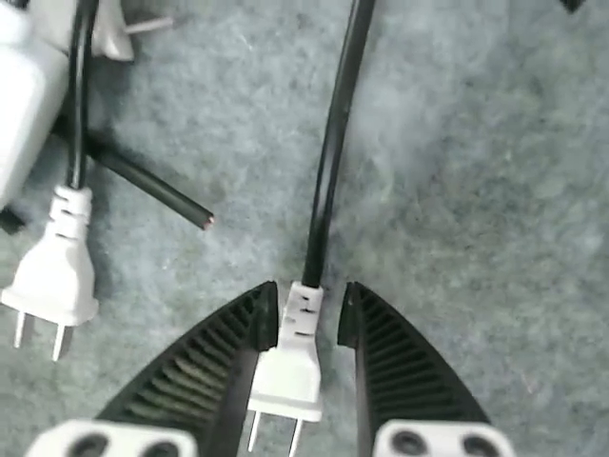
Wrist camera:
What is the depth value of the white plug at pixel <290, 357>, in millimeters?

125mm

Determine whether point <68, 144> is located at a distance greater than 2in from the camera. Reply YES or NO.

YES

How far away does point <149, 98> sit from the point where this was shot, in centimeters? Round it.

12cm

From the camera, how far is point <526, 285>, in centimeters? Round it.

12cm

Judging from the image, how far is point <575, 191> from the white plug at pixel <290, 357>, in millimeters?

92mm

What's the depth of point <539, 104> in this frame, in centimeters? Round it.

11cm

